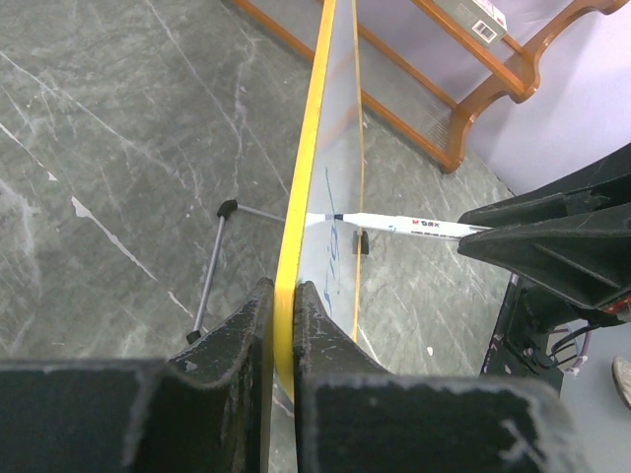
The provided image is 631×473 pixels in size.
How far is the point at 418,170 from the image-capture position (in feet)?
2.133

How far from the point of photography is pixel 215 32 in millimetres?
551

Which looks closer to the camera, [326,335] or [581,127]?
[326,335]

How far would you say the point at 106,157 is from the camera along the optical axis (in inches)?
15.23

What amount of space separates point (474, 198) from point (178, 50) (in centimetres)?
49.5

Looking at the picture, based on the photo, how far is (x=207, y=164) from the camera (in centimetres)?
44.4

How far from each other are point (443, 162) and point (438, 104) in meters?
0.139

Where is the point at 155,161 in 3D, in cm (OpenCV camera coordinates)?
(-15.7, -7.4, 41.2)

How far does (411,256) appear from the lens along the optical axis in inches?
21.62

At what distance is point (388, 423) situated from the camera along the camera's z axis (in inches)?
1.25

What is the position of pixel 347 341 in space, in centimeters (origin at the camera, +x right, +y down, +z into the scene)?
(0.7, 2.2, 9.0)

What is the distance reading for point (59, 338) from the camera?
0.301m

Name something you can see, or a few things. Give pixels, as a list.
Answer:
- wire stand leg [205,293]

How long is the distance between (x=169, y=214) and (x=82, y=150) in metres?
0.095

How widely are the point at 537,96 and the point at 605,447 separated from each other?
54.9cm

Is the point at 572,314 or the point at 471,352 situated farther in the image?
the point at 572,314

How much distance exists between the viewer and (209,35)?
0.541 m

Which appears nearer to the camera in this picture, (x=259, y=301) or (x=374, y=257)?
(x=259, y=301)
